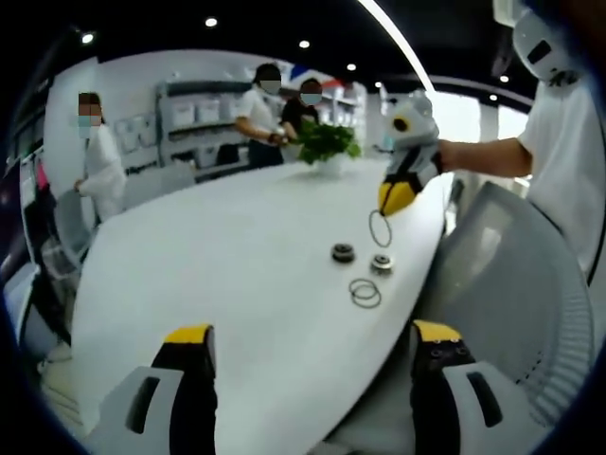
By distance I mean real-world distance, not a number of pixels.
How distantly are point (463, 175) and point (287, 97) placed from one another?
286.6 centimetres

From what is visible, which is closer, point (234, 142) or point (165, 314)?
point (165, 314)

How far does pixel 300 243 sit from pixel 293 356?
10.06 inches

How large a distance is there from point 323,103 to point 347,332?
389.2 cm

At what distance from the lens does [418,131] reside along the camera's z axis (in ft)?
0.730

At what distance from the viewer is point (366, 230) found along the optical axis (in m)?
0.464

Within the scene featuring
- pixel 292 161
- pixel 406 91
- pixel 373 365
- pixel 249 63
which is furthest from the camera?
pixel 406 91

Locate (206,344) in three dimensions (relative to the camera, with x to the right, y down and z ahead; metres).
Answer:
(-0.050, 0.056, 0.079)

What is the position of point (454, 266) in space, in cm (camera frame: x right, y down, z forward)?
(26.2, 6.2, 28.9)

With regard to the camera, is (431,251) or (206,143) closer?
(431,251)

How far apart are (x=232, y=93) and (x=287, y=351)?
310.1cm

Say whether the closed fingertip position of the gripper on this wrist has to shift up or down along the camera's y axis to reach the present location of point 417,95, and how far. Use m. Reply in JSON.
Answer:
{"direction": "up", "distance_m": 0.252}

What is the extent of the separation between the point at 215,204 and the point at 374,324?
2.166ft

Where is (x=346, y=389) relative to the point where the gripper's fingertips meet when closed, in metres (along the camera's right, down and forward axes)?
(0.035, 0.099, 0.040)

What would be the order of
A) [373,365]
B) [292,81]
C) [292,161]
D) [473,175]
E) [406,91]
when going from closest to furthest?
[373,365] < [473,175] < [292,161] < [292,81] < [406,91]

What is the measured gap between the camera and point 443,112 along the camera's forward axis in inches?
136.57

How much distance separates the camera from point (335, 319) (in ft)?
0.796

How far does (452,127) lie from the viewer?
11.432 ft

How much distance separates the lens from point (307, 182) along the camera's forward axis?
922 millimetres

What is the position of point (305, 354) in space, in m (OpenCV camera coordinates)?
(-0.003, 0.138, 0.197)

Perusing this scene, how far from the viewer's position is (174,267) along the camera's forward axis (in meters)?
0.338

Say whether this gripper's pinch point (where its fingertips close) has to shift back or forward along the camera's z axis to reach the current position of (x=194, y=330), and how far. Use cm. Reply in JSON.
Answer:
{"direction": "back", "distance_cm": 2.6}

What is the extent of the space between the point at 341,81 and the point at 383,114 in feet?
8.859

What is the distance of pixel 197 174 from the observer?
1.903 meters

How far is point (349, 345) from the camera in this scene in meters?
0.206

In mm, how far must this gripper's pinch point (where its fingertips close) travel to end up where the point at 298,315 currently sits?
146

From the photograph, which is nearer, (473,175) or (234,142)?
(473,175)
